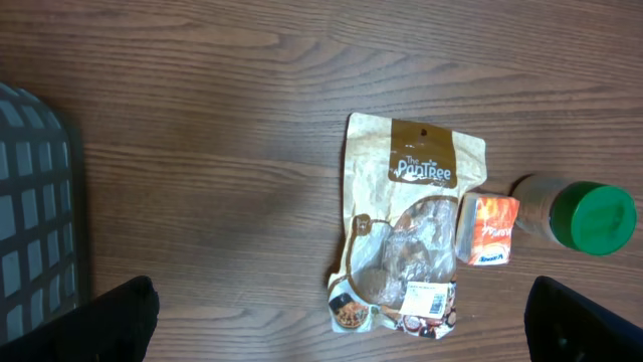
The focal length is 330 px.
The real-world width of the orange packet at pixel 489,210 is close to 5 cm.
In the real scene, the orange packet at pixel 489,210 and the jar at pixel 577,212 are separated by 7 cm, point to point.
